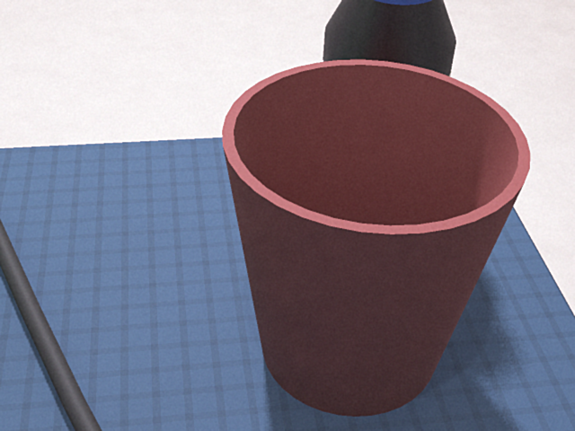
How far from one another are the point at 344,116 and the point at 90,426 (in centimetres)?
11.7

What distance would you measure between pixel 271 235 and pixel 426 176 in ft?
0.238

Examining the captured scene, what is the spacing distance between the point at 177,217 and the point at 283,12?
6.875ft

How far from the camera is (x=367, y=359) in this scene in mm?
226

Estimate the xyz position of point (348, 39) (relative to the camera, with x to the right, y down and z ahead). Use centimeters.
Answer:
(2.0, -5.8, 27.5)

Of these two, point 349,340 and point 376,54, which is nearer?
point 349,340

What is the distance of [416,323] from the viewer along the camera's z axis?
217mm

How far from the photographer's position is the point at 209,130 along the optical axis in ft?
6.118

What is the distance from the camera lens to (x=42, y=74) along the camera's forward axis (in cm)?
202.3

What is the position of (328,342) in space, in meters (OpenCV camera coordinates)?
(0.011, 0.034, 0.223)

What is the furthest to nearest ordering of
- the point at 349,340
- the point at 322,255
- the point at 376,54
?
1. the point at 376,54
2. the point at 349,340
3. the point at 322,255

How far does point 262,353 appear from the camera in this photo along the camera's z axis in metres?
0.265

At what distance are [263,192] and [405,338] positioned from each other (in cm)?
5.8

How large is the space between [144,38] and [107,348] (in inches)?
79.15

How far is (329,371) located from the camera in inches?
9.18

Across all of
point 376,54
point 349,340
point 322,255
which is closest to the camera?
point 322,255

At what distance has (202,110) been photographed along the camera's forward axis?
75.84 inches

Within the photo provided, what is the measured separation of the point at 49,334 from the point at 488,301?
145 millimetres

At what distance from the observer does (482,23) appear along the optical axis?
7.631ft

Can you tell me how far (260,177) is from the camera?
0.805 feet

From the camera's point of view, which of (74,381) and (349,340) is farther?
(74,381)

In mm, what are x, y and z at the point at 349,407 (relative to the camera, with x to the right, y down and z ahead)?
(18, 56, 245)

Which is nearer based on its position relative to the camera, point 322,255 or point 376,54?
point 322,255
